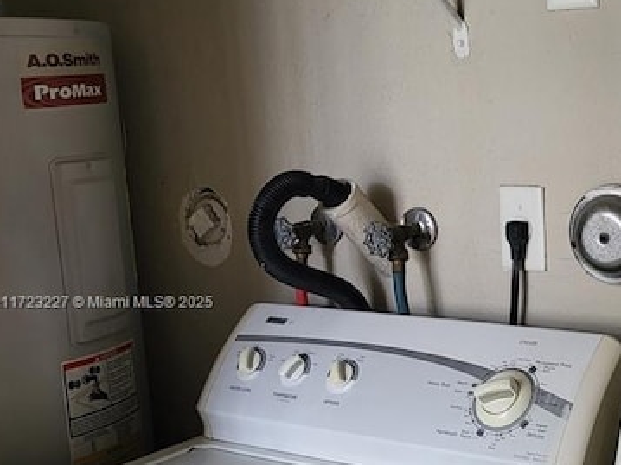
How far off is the round dryer vent cover from whoever took this picture?
A) 300 cm
B) 191 cm
=> B) 191 cm
